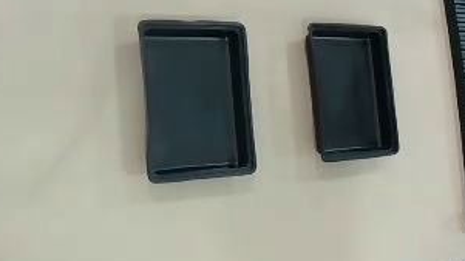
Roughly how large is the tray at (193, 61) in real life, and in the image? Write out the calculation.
Actual size ≈ 18.9 cm
Edges: (192, 22), (202, 178)
Size in pixels = √((202 − 192)² + (178 − 22)²) = 156 px
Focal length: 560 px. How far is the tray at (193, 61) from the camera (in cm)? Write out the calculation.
Depth = focal length × actual size ÷ size in pixels = 560 × 18.9 ÷ 156 = 67.8 cm
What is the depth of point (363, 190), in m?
0.803
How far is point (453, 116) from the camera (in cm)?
88.6
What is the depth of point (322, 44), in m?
0.762
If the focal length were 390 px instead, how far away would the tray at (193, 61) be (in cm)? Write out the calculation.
Depth = focal length × actual size ÷ size in pixels = 390 × 18.9 ÷ 156 = 47.2 cm
